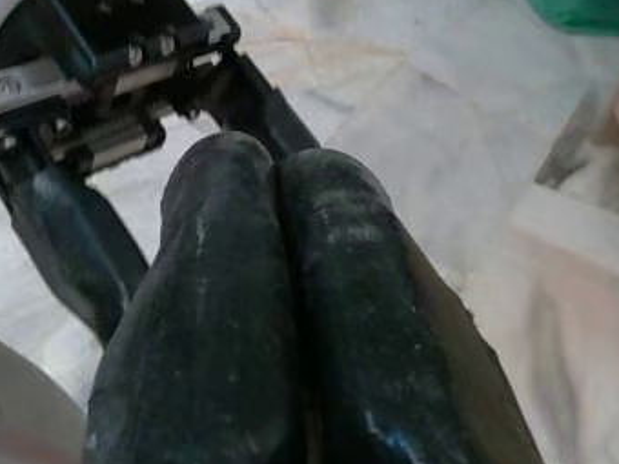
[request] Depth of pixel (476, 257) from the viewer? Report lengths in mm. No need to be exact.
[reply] About 1109 millimetres
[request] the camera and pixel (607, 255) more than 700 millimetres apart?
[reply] Yep
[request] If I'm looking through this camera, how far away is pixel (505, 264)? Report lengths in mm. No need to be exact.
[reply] About 1104 millimetres
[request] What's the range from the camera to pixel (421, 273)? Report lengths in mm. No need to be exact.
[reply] About 69 millimetres
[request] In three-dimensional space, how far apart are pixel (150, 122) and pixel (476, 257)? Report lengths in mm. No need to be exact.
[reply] About 950 millimetres
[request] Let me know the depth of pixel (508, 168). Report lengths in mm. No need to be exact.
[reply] About 1213 millimetres
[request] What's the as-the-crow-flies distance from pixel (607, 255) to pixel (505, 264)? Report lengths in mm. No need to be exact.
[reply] About 157 millimetres
